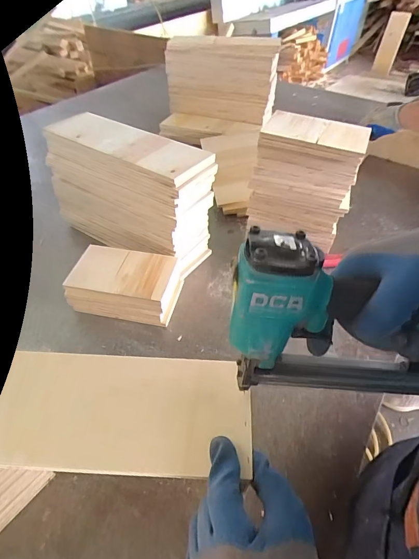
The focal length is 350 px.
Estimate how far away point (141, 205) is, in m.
0.68
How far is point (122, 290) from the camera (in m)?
0.65
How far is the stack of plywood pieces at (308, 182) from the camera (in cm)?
72.7
